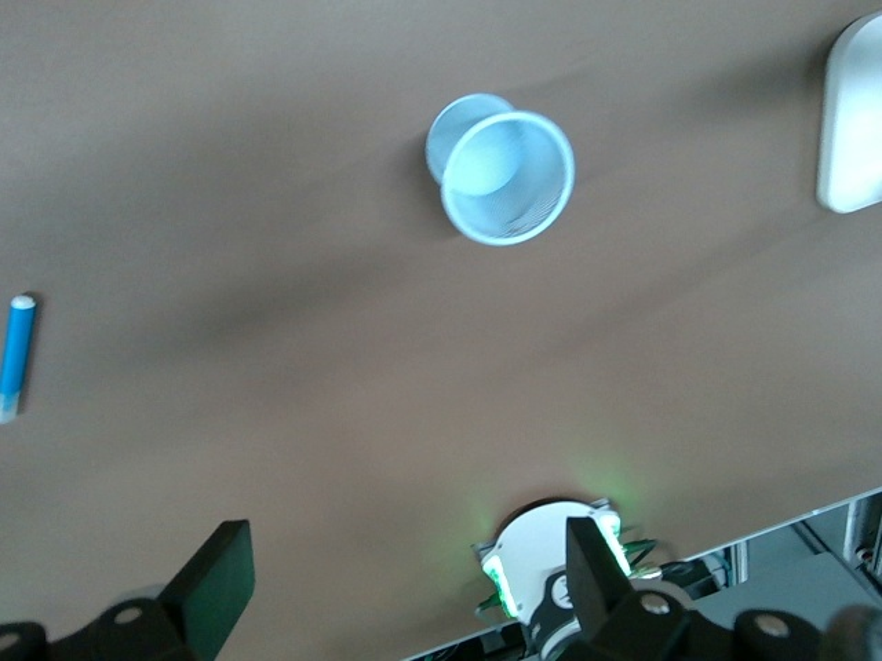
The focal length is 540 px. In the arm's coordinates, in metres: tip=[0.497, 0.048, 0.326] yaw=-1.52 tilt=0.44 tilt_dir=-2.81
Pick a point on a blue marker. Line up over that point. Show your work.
Blue marker: pixel (22, 306)
Spot straight below the gripper: (374, 205)
Error right in the picture ≈ -0.286 m
Error up in the picture ≈ -0.059 m
Picture right, in the arm's axes = (cos(yaw), sin(yaw)) = (cos(-1.52), sin(-1.52)) = (0.051, -0.999)
Picture up, in the arm's axes = (-sin(yaw), cos(yaw)) = (0.999, 0.051)
Move = error right × picture right + error up × picture up = -0.286 × (0.051, -0.999) + (-0.059) × (0.999, 0.051) = (-0.074, 0.283) m
Goal = tip + move = (0.497, 0.048) + (-0.074, 0.283) = (0.423, 0.331) m
Distance to move = √((-0.074)² + 0.283²) = 0.293 m
Lined up to begin with (within 0.02 m)? 0.293 ≥ 0.02, so no
